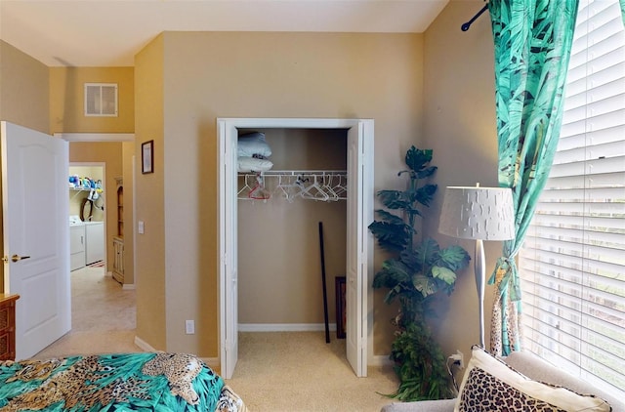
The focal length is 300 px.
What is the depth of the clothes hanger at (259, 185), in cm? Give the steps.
Endpoints: (259, 172), (259, 200)
Real span ≈ 28.8 cm
Span in the image = 200 - 172 = 28 px
Depth = focal length * real span / span in the image = 300 * 28.8 / 28 = 308.6 cm
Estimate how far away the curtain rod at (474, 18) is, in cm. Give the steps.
Endpoints: (461, 30), (488, 3)
Real span ≈ 23.1 cm
Span in the image = sqrt((488 - 461)^2 + (30 - 3)^2) = 38 px
Depth = focal length * real span / span in the image = 300 * 23.1 / 38 = 182.4 cm
